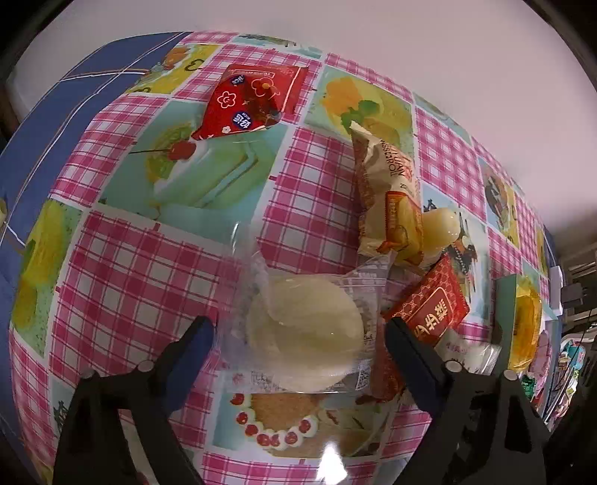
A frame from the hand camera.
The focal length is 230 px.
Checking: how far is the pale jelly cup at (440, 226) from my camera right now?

13.5 centimeters.

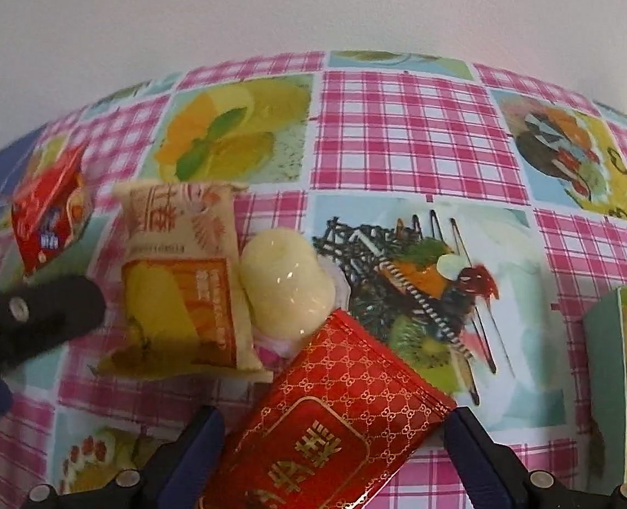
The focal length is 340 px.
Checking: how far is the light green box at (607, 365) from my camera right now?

9.0 centimeters.

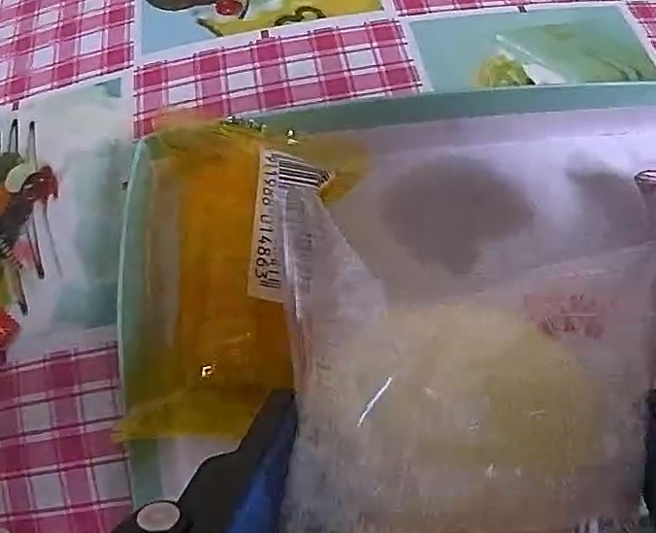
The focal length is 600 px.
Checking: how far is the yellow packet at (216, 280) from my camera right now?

15.3 centimeters.

